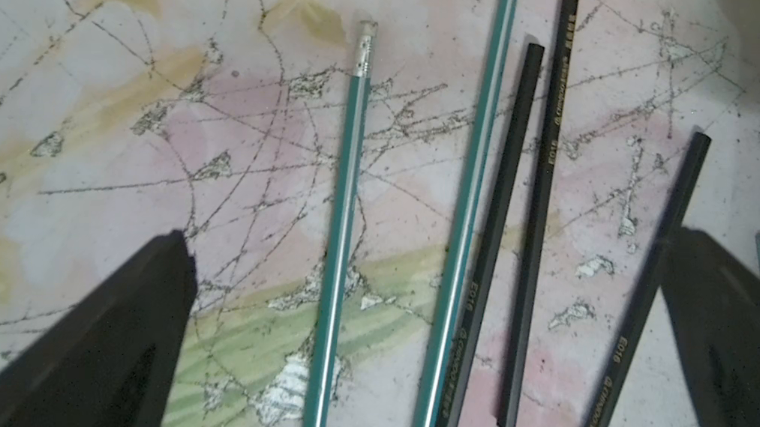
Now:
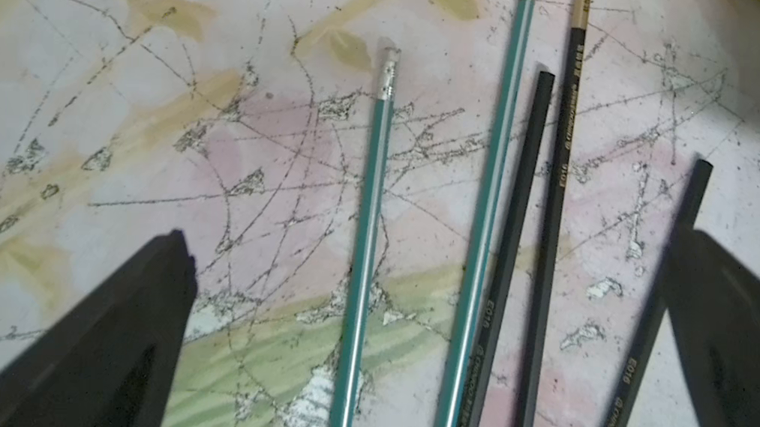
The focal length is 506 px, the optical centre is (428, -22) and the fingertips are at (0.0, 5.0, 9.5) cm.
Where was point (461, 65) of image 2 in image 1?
[444, 38]
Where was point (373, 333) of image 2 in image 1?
[350, 319]
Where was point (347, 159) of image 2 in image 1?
[321, 139]
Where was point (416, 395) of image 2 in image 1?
[395, 380]
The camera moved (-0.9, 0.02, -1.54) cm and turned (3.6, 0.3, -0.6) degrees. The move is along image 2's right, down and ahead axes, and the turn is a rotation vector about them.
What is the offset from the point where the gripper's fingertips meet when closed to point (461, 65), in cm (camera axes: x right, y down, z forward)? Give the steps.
In image 1: (444, 38)
Lens distortion: small
Without the rotation = (444, 38) rotated by (-3.6, -0.3, 0.6) degrees = (441, 71)
Disparity in x = 441 - 461 = -20 px
Pixels from centre = 441 - 428 = 13 px
Depth = (focal length * move right - pixels from centre * move ahead) / disparity = (506 * (-0.9) - 13 * (-1.54)) / (-20) = (-455.4 - (-20.02)) / (-20) = -435.38 / (-20) = 21.8 cm
Right of the camera ~ 1.4 cm
Down from the camera ~ 3.5 cm
Offset = (right, down, depth) - fingertips = (1.4, 3.5, 21.8) - (0.0, 5.0, 9.5) = (1.4, -1.5, 12.3) cm
Between the fingers? no
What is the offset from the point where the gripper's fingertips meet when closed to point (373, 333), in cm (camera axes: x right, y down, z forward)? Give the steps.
In image 1: (350, 319)
Lens distortion: small
Without the rotation = (350, 319) rotated by (-3.6, -0.3, 0.6) degrees = (340, 367)
Disparity in y = 367 - 333 = 34 px
Pixels from centre = 367 - (-22) = 389 px
Depth = (focal length * move down - pixels from centre * move ahead) / disparity = (506 * 0.02 - 389 * (-1.54)) / 34 = (10.12 - (-599.06)) / 34 = 609.18 / 34 = 17.9 cm
Right of the camera ~ -1.9 cm
Down from the camera ~ 11.8 cm
Offset = (right, down, depth) - fingertips = (-1.9, 11.8, 17.9) - (0.0, 5.0, 9.5) = (-1.9, 6.8, 8.4) cm
Between the fingers? no
